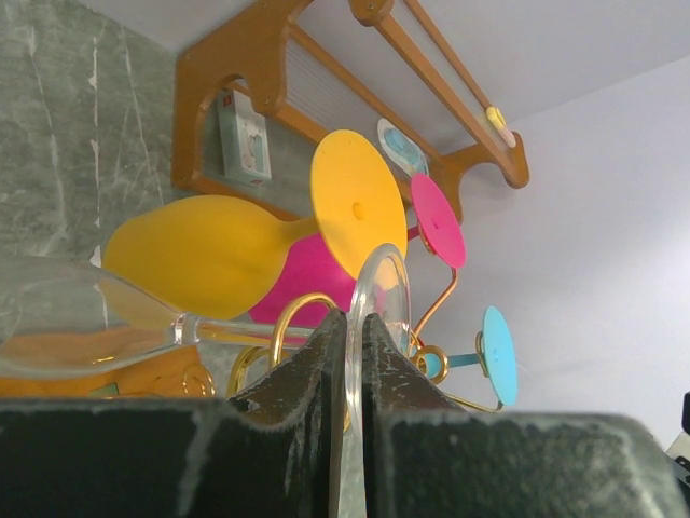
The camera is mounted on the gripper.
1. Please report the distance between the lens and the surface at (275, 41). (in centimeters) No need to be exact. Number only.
50
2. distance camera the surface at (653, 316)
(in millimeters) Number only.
725
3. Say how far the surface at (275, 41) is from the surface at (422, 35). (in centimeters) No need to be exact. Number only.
18
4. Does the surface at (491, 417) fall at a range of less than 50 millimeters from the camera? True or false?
True
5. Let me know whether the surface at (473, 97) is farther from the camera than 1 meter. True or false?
False
